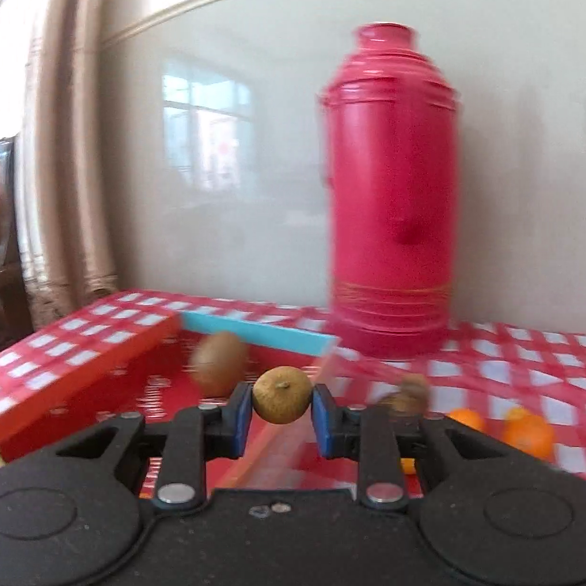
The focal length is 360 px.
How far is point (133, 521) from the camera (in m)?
0.046
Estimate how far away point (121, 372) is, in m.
0.283
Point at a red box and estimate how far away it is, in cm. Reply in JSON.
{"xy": [68, 388], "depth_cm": 23.2}
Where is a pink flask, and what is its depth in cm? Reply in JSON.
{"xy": [391, 191], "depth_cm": 29.4}
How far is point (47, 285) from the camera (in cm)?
56.3
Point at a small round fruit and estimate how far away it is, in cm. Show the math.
Position in the image: (282, 395)
Opposite edges: (252, 395), (310, 395)
Span in the image = 310 - 252 = 58 px
True span ≈ 2.0 cm
Distance from the camera = focal length × true span / span in the image = 360 × 2.0 / 58 = 12.4 cm
